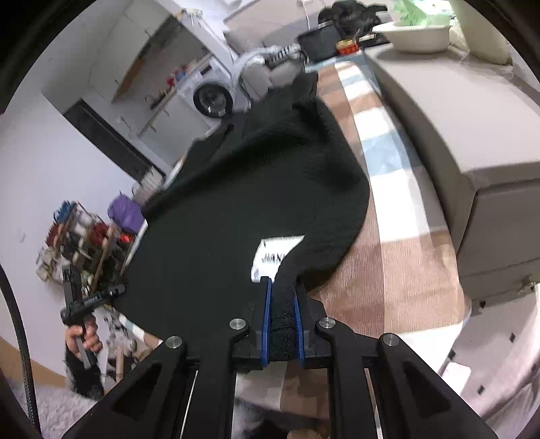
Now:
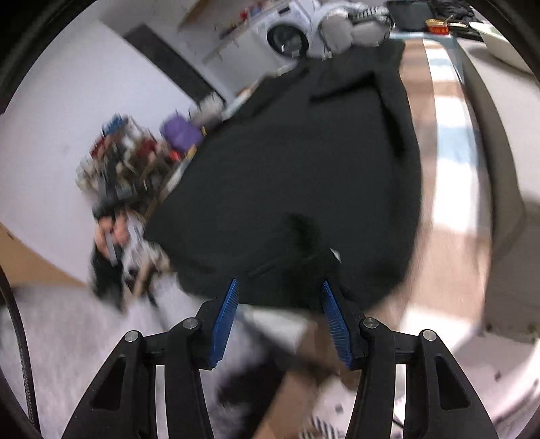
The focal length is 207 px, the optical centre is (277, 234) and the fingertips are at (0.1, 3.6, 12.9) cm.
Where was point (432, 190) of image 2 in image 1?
[372, 210]
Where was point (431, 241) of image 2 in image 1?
[385, 260]
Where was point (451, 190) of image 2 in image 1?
[390, 202]
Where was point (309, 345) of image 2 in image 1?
[294, 400]
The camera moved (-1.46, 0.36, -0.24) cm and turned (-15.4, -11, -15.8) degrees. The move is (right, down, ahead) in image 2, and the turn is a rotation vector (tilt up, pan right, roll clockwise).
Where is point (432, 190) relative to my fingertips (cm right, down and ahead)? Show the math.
Match in image 1: (372, 210)
Lens distortion: too large to triangulate
Estimated depth ≈ 12.8 cm
Right of the camera ≈ 12.4 cm
Down from the camera ≈ -3.5 cm
From the fingertips = (right, down, depth) − fingertips = (12.4, -3.5, 12.8) − (0.1, 3.6, 12.9) = (12.3, -7.1, -0.1) cm
Would the fingertips close on that exact spot? no
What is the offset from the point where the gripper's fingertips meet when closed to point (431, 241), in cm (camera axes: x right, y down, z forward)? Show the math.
Match in image 1: (385, 260)
Lens distortion: too large to triangulate
Estimated depth ≈ 11.6 cm
Right of the camera ≈ 10.8 cm
Down from the camera ≈ 0.5 cm
From the fingertips = (right, down, depth) − fingertips = (10.8, 0.5, 11.6) − (0.1, 3.6, 12.9) = (10.7, -3.1, -1.3) cm
Would the fingertips close on that exact spot? no
